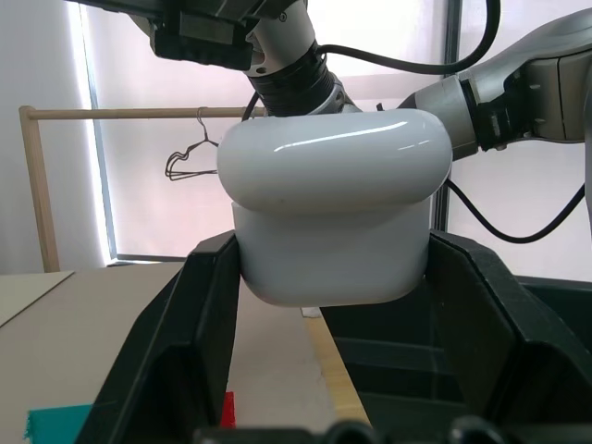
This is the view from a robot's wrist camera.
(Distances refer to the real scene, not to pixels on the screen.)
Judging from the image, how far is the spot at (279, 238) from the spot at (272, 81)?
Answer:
I get 210 millimeters.
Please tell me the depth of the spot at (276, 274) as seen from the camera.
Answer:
94 millimeters or so.
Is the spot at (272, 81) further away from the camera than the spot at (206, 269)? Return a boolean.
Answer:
True
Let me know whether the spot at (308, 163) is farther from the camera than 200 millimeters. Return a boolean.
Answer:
False
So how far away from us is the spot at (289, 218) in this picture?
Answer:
It's about 88 millimeters away.
